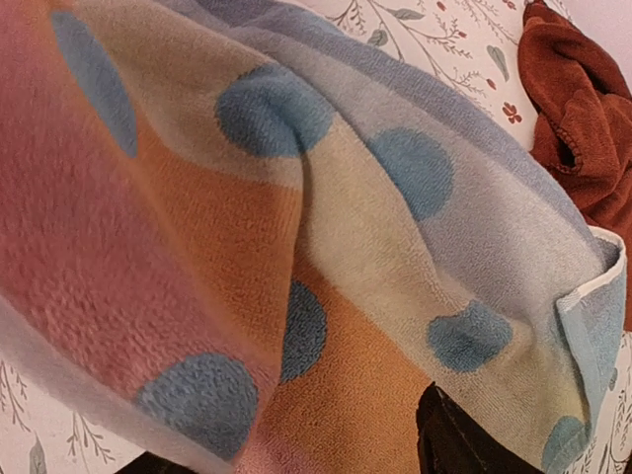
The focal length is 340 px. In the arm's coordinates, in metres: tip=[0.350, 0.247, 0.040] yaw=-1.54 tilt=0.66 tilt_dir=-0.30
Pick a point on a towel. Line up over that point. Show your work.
Towel: pixel (269, 232)
Where the gripper would land: (301, 381)
Gap right in the image: about -0.012 m
Gap up in the image: about 0.058 m
Image right, in the arm's axes = (cos(yaw), sin(yaw)) = (cos(-1.54), sin(-1.54)) = (0.031, -1.000)
Image up, in the arm's axes = (-sin(yaw), cos(yaw)) = (1.000, 0.031)
Move = gap right * image right + gap up * image up = -0.012 * (0.031, -1.000) + 0.058 * (1.000, 0.031) = (0.058, 0.014) m
New position = tip + move = (0.350, 0.247) + (0.058, 0.014) = (0.408, 0.261) m
Distance to move = sqrt(0.058^2 + 0.014^2) = 0.060 m
Lined up before the move (within 0.02 m)? 0.060 >= 0.02, so no
